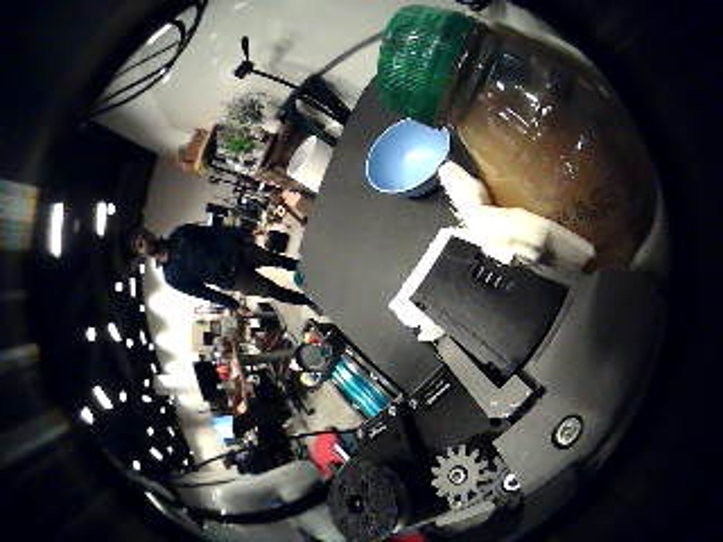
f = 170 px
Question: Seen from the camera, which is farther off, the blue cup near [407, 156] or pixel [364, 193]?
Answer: pixel [364, 193]

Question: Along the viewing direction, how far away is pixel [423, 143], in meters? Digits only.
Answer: 0.279

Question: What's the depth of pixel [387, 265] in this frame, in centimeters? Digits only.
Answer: 34.4

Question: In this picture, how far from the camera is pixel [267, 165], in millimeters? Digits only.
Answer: 1052

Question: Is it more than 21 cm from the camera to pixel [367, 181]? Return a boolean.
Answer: true

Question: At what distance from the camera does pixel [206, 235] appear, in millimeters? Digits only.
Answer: 959

